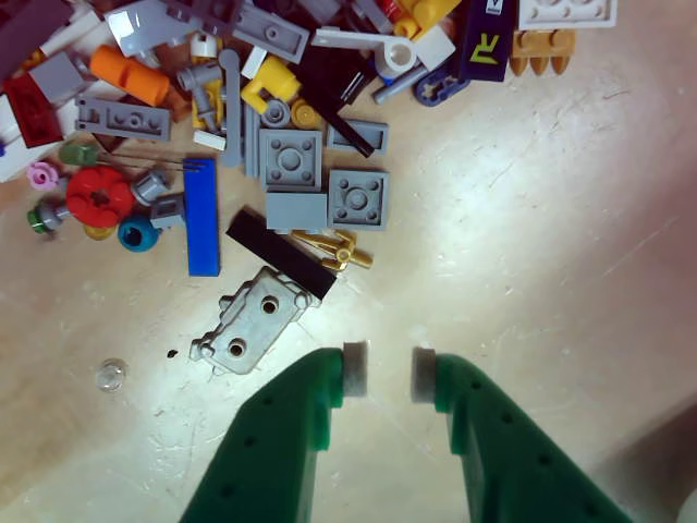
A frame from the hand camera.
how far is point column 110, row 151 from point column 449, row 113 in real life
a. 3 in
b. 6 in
b.
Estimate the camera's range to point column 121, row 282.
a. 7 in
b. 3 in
a.
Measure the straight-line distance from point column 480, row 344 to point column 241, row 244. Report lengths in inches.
5 in
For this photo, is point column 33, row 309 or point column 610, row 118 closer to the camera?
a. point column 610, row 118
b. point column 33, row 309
a.
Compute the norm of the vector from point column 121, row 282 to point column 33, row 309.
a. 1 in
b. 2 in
b.
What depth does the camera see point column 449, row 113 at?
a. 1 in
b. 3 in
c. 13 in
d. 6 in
d.
